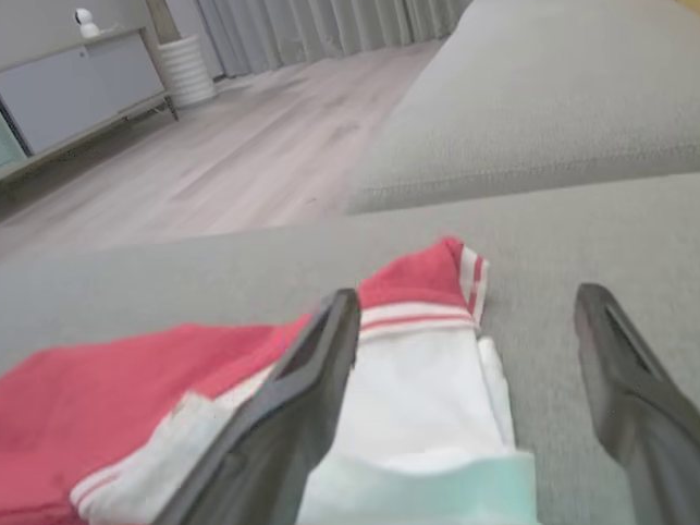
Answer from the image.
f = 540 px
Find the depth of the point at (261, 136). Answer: 232.5 cm.
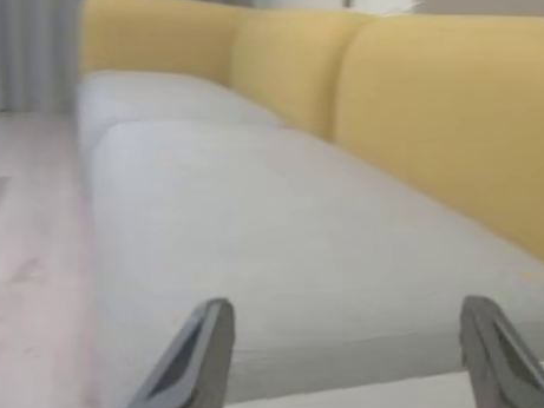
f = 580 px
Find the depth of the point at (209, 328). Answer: 9.8 cm.
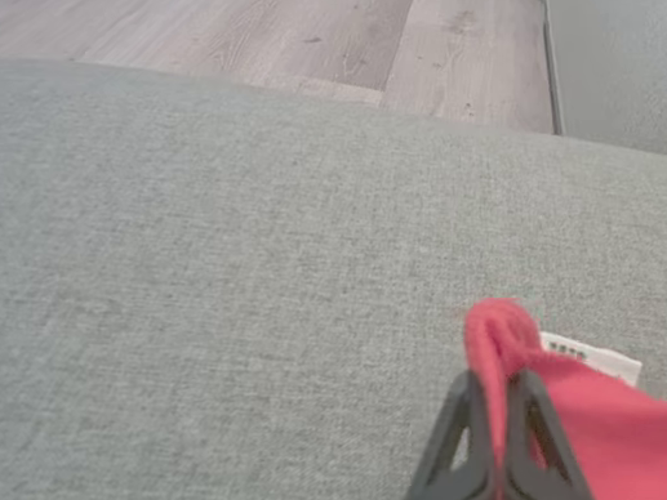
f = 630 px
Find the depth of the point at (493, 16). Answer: 140.6 cm.
